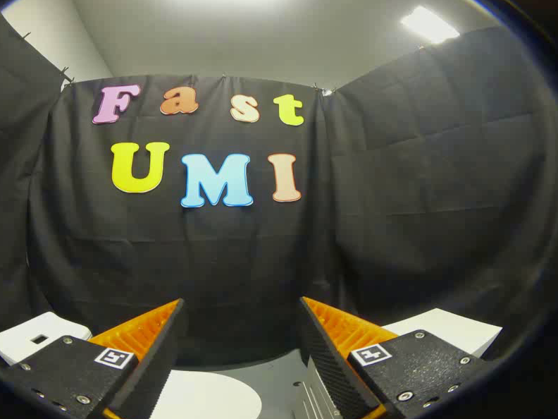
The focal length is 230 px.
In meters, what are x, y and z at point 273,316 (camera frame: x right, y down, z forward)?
(-0.010, 0.643, 1.099)

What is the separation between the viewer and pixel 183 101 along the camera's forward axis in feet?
3.924

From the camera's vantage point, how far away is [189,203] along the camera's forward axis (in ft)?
3.438

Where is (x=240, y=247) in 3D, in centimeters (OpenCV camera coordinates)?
(-18.2, 21.0, 109.1)

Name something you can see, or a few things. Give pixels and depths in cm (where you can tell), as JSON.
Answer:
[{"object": "white box", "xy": [32, 336]}, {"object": "white toilet lid", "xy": [204, 403]}, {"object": "black cloth wall", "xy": [239, 259], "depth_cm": 108.0}]

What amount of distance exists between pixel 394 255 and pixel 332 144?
80.5 centimetres

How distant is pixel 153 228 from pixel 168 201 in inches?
6.76

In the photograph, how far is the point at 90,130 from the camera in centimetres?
91.9

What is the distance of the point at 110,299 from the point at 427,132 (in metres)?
1.701

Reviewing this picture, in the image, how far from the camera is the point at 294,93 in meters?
1.448

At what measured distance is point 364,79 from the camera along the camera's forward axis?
1.120 m

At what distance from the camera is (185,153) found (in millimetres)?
1112

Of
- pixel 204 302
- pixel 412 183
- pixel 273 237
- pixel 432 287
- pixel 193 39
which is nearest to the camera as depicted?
pixel 432 287

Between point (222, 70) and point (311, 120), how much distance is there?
1960 mm

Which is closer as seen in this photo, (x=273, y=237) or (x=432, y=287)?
(x=432, y=287)

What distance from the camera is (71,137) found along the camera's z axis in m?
0.851

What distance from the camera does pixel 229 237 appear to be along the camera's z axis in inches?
42.53

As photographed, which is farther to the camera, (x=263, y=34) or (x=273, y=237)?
(x=263, y=34)
